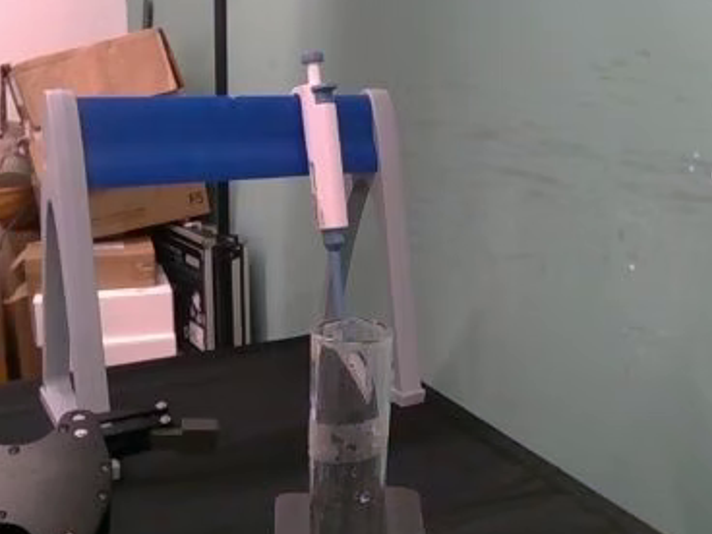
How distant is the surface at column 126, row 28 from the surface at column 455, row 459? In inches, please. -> 89.4
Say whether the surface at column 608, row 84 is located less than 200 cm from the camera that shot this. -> yes
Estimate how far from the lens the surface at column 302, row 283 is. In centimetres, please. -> 159.9
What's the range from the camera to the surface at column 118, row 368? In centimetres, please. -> 75.0
